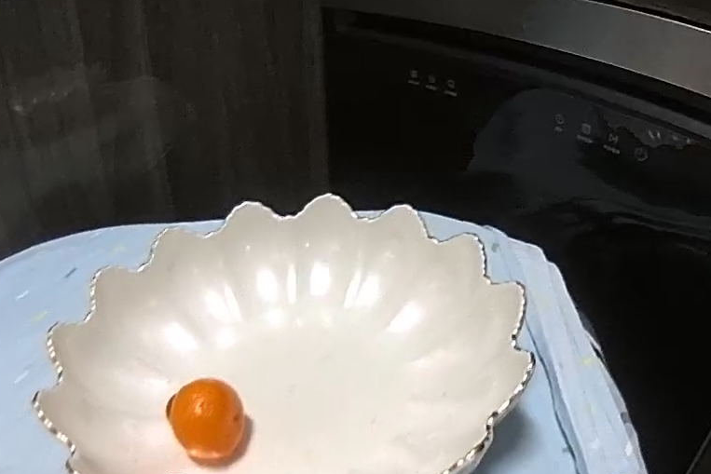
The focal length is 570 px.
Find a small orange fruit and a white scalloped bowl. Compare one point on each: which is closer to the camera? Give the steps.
Small orange fruit: at (204, 413), depth ≈ 29.2 cm
White scalloped bowl: at (365, 346), depth ≈ 38.7 cm
Comparison: 29.2 < 38.7
Answer: small orange fruit
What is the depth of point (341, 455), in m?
0.313
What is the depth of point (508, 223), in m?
0.573
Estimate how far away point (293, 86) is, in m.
0.723
